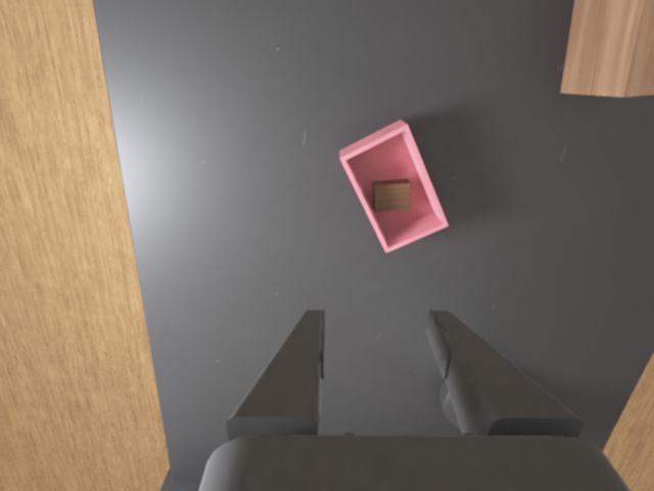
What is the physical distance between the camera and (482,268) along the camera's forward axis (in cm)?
36.4

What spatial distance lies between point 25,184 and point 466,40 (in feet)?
4.878

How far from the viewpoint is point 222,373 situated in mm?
425

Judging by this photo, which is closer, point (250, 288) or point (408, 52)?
point (408, 52)

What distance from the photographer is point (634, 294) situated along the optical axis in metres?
0.372

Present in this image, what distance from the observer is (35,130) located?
119.0cm

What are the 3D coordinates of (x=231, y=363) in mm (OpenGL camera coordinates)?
(-106, -131, -419)

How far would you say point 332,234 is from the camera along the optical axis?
1.159 ft

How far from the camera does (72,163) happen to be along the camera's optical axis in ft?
4.036

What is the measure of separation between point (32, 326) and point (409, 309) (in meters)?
1.704

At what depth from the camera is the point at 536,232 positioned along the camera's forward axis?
348mm

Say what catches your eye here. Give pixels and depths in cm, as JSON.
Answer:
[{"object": "tray", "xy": [392, 167], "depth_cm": 32.3}, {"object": "block", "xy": [391, 194], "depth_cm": 31.7}]

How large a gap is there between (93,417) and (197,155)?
6.148 feet

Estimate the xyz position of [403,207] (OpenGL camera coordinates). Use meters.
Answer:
(0.065, 0.033, -0.321)

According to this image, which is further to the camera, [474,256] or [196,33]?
[474,256]

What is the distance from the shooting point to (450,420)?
1.379ft

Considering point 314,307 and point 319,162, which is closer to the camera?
point 319,162

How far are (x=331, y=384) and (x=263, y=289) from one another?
0.141 m
